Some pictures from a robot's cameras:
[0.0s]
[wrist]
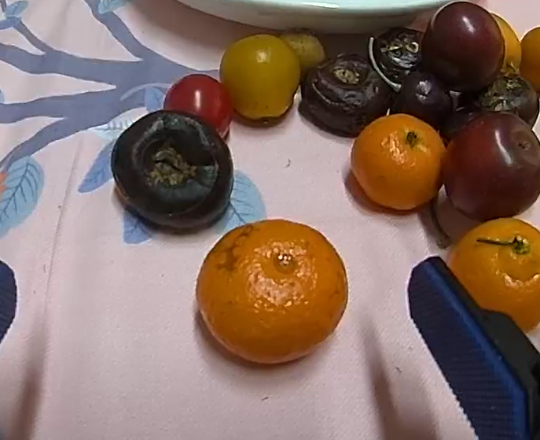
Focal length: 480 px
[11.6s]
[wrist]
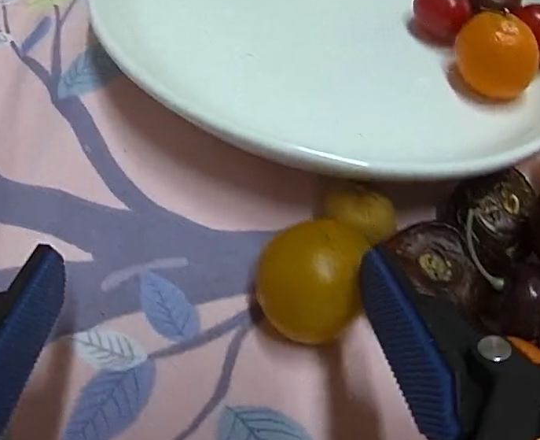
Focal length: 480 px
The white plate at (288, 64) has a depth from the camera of 21 centimetres.
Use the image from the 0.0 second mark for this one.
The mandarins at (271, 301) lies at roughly 13 centimetres from the camera.
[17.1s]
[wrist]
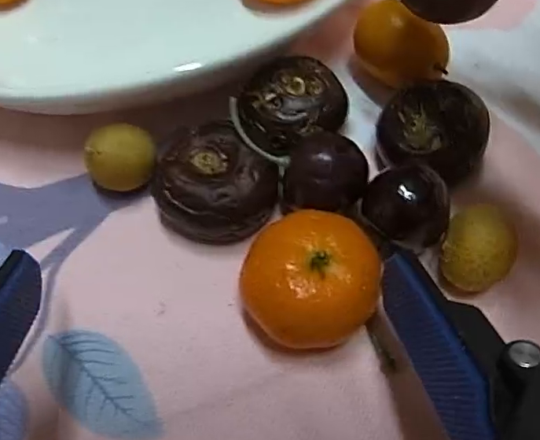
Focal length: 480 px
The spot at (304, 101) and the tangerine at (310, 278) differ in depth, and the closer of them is the tangerine at (310, 278).
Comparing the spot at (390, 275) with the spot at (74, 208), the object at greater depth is the spot at (74, 208).
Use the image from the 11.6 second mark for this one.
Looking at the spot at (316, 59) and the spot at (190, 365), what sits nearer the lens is the spot at (190, 365).
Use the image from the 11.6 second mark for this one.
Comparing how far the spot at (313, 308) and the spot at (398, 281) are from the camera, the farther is the spot at (313, 308).
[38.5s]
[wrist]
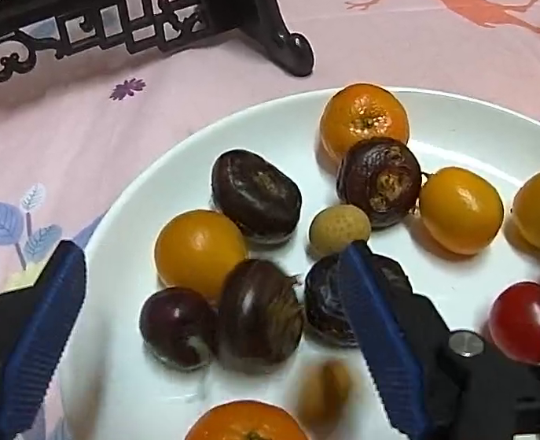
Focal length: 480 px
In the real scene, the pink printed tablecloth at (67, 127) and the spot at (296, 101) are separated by 16 centimetres, point to point.
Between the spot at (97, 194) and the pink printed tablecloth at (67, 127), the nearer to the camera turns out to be the spot at (97, 194).
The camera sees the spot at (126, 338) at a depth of 18 centimetres.
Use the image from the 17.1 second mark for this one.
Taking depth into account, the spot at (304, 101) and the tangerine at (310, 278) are 7 centimetres apart.
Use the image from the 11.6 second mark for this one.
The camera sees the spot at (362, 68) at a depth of 21 centimetres.
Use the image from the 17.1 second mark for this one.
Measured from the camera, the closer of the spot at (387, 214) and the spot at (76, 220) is the spot at (387, 214).
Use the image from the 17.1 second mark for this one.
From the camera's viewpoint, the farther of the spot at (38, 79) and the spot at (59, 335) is the spot at (38, 79).
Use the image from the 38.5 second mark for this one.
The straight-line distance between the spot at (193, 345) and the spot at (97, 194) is 13 centimetres.
